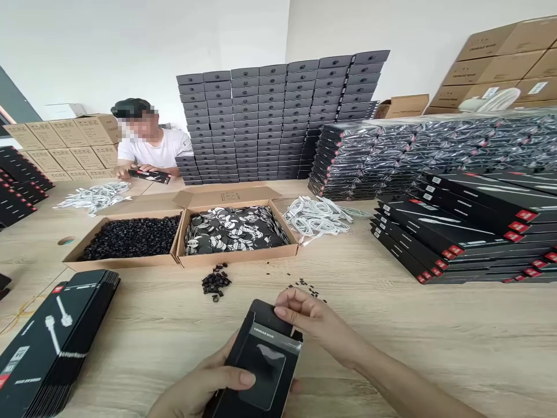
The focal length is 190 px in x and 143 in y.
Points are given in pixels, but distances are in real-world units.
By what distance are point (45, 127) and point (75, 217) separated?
221.6 centimetres

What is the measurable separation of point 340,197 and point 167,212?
0.672 metres

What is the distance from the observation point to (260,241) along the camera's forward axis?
0.538 meters

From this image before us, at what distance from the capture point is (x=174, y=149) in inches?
40.80

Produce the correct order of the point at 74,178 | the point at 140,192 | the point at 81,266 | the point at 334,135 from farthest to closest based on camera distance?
the point at 74,178 > the point at 140,192 > the point at 334,135 > the point at 81,266

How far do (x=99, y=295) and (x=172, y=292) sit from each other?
5.83 inches

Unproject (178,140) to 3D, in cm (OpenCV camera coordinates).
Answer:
(-60.5, -56.8, 101.8)

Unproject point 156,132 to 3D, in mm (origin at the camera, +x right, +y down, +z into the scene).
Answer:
(-652, -559, 859)

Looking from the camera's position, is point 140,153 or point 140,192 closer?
point 140,192

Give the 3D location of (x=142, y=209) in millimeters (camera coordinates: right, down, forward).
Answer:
(-537, 2, 627)

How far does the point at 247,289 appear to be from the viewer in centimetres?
42.6

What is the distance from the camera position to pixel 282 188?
891 mm

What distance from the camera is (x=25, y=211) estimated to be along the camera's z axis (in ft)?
1.946

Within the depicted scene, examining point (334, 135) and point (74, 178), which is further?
point (74, 178)

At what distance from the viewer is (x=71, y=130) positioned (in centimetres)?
152.0

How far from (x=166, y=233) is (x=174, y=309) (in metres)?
0.294

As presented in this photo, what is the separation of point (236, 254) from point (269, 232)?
5.42 inches

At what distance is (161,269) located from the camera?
43.9 centimetres

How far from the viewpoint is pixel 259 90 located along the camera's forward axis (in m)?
0.668

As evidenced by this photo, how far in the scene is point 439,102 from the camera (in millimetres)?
2503

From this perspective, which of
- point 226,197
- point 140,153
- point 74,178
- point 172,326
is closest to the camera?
point 172,326

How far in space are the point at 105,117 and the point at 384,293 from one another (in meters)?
2.969

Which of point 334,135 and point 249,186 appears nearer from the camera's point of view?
point 334,135
